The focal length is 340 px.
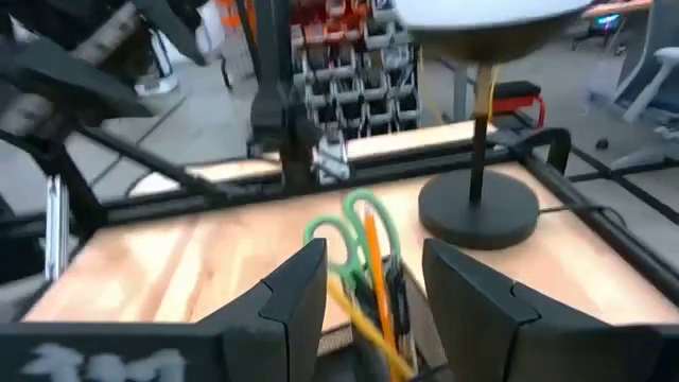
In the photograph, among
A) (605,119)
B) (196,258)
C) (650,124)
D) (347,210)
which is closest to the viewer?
(347,210)

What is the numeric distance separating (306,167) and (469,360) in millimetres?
493

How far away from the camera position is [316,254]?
0.091 meters

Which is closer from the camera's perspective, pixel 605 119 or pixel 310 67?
pixel 310 67

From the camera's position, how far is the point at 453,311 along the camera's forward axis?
8.2 cm

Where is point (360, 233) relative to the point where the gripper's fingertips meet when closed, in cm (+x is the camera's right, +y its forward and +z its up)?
(0.5, 15.8, -1.4)

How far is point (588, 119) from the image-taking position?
7.892 feet

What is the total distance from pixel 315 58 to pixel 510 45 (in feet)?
6.143

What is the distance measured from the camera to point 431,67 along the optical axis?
3.383 metres

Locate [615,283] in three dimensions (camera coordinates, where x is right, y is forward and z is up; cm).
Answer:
(28.2, 34.6, -9.4)

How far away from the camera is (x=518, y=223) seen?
405 millimetres

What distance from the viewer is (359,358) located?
12.31 inches

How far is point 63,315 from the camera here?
1.390 feet

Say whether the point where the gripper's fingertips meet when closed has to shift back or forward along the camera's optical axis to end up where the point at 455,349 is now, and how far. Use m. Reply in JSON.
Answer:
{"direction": "back", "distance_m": 0.027}

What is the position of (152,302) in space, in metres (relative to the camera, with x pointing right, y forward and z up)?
(-0.233, 0.420, -0.137)

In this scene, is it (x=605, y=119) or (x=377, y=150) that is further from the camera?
(x=605, y=119)

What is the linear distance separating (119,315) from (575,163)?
231.6 centimetres

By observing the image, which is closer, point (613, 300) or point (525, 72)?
point (613, 300)

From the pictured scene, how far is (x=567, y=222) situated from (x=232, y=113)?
3.561 meters

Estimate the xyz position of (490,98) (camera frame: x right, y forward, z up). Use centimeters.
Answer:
(16.9, 38.4, 10.6)

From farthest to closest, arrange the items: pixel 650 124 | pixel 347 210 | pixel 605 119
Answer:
pixel 605 119 → pixel 650 124 → pixel 347 210

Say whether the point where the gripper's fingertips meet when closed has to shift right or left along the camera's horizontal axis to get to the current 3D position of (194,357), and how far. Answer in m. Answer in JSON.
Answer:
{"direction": "left", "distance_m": 0.026}

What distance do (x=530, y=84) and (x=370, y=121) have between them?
1.061m

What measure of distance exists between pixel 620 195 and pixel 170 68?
536.3 centimetres

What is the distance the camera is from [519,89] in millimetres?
2141

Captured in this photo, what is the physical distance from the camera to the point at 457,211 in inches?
17.32

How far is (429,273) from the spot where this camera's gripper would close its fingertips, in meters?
0.019
